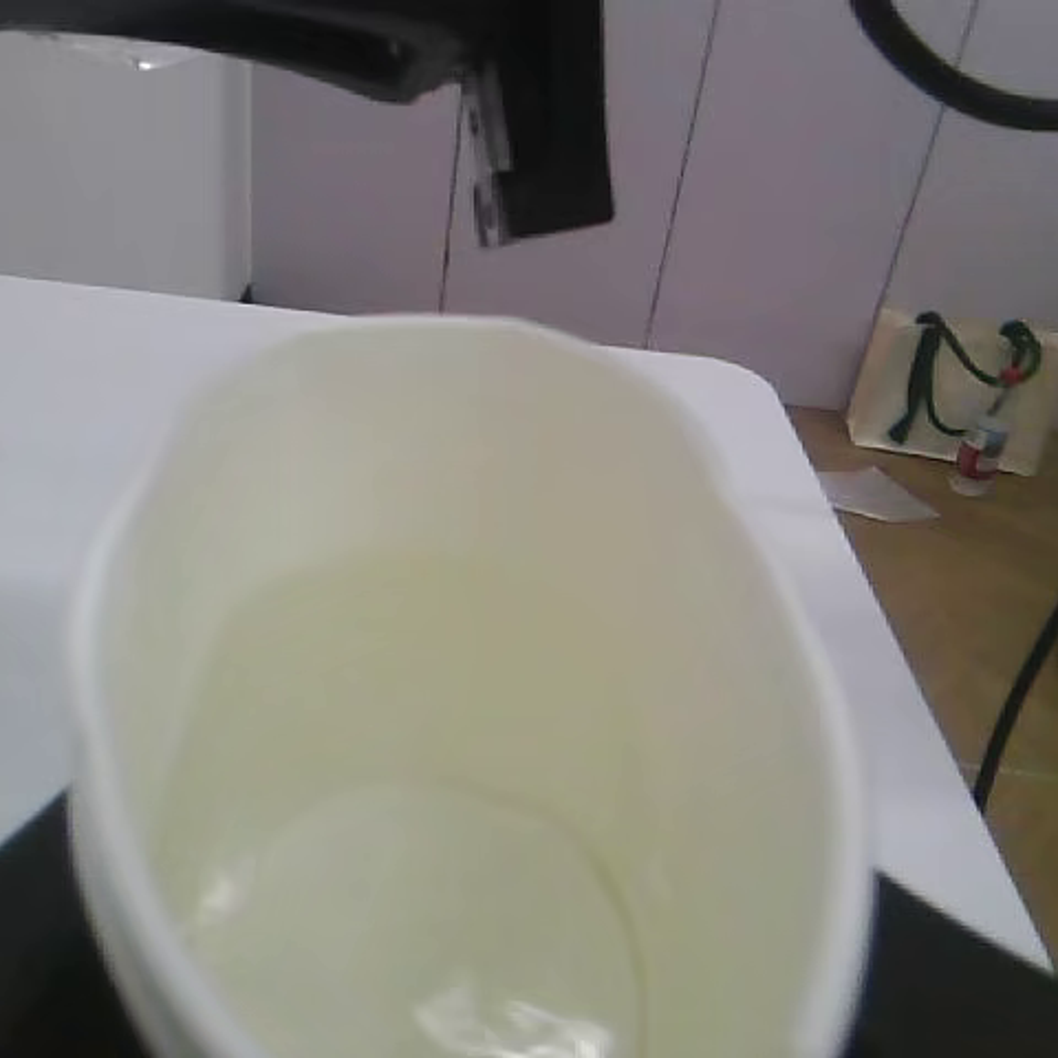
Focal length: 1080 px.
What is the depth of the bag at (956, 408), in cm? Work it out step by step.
Actual span: about 25.2 cm
Edges: (948, 459), (972, 322)
Span in pixels = sqrt((972 - 948)^2 + (459 - 322)^2) = 139 px
Depth = focal length * actual span / span in pixels = 1080 * 25.2 / 139 = 195.8 cm
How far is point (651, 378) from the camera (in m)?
0.453
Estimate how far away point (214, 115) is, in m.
1.621
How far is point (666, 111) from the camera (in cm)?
179.2
